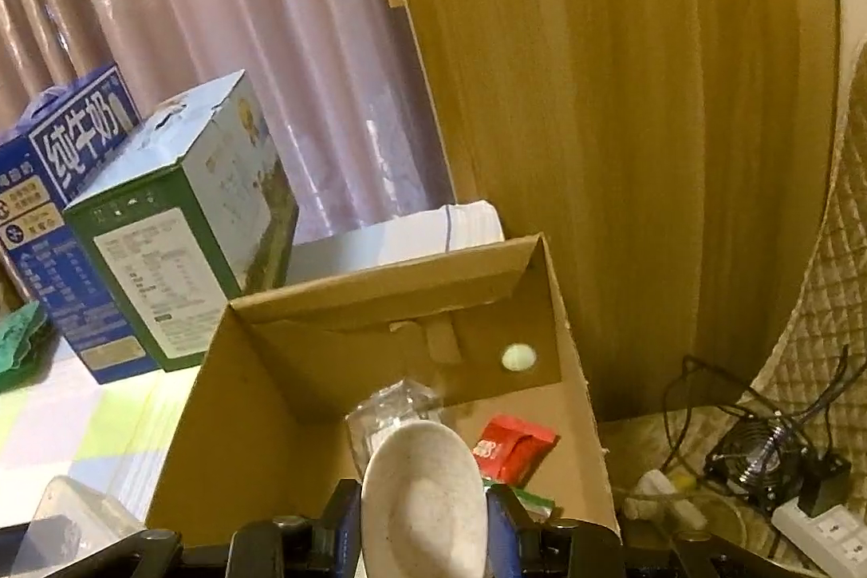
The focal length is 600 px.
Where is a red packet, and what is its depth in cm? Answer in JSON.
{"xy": [511, 445], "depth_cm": 38.1}
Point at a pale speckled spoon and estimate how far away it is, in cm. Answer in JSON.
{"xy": [423, 484], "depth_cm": 14.5}
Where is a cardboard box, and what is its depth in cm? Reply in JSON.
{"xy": [187, 221], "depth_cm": 45.5}
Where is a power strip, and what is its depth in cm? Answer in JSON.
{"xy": [839, 542], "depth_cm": 51.7}
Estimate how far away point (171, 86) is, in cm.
128.9
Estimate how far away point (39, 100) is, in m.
0.464
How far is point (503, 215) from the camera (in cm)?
66.7
